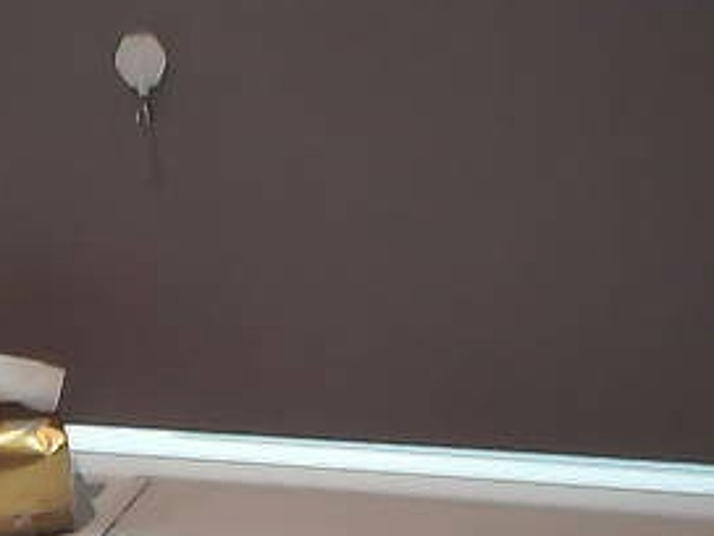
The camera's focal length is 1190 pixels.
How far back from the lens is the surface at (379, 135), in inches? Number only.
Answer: 26.7
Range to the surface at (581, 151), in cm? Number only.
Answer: 66.1
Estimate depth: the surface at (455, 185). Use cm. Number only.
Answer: 67.8
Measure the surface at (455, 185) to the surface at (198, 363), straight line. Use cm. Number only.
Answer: 19.4
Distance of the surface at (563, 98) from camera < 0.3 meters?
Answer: no
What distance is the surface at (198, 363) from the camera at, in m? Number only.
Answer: 0.732
